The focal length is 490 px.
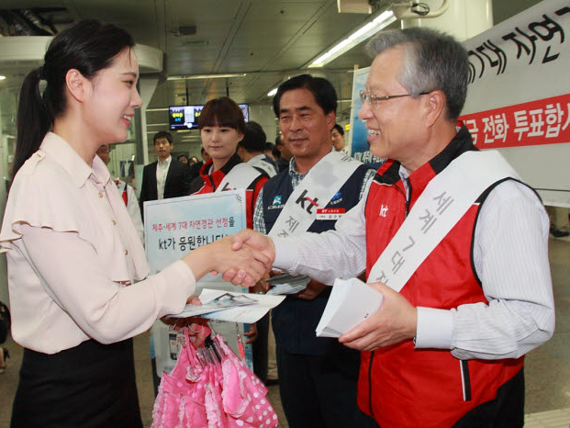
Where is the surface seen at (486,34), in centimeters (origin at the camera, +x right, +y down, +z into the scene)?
(109, -97, 266)

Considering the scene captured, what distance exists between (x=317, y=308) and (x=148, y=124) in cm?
2508

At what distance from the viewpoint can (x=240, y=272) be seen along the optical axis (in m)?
1.64

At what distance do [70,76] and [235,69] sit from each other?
1192 cm

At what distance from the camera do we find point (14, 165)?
131 cm

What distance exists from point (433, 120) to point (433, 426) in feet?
2.74

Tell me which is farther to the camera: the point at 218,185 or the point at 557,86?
the point at 218,185

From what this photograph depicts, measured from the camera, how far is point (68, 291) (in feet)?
3.68

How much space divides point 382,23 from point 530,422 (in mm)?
7304

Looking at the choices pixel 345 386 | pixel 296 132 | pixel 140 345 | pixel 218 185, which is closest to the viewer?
pixel 345 386

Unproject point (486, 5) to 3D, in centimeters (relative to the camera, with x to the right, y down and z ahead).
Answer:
(178, -184, 436)

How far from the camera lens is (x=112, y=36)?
1.35 meters

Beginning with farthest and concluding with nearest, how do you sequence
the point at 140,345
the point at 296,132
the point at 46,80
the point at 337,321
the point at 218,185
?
1. the point at 140,345
2. the point at 218,185
3. the point at 296,132
4. the point at 46,80
5. the point at 337,321

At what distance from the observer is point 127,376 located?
1.39m

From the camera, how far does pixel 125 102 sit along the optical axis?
4.54 ft

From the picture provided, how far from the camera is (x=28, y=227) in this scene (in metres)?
1.13

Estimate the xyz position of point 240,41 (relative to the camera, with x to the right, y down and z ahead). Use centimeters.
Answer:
(-91, -349, 985)

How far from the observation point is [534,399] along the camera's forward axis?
332 cm

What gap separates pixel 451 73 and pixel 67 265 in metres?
1.13

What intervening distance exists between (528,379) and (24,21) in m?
8.00

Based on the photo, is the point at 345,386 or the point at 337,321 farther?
the point at 345,386

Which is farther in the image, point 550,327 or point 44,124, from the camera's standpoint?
point 44,124

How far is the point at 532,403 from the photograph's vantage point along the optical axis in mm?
3250
